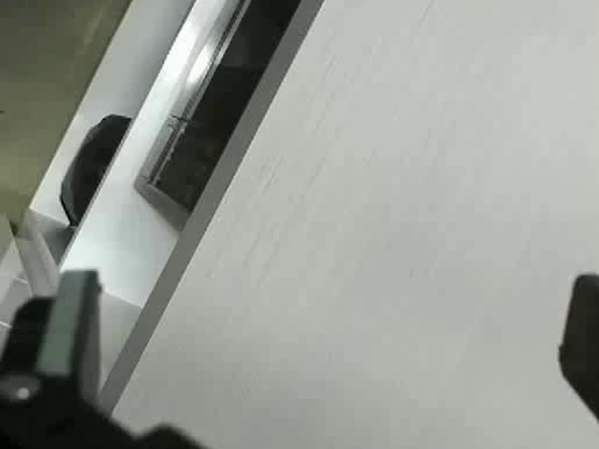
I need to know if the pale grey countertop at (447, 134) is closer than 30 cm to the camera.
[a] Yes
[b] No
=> b
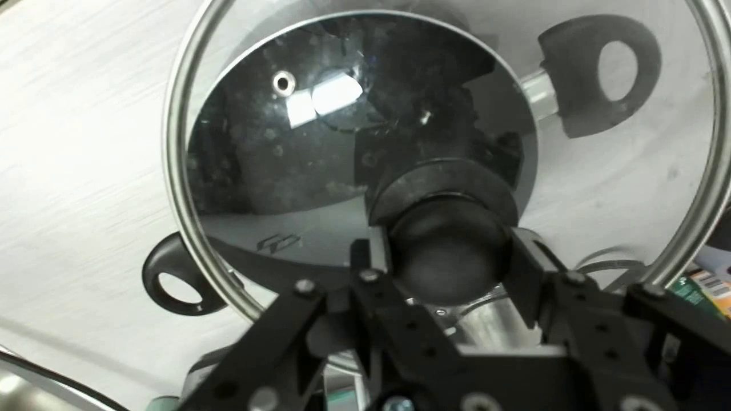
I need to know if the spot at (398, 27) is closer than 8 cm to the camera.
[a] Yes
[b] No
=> b
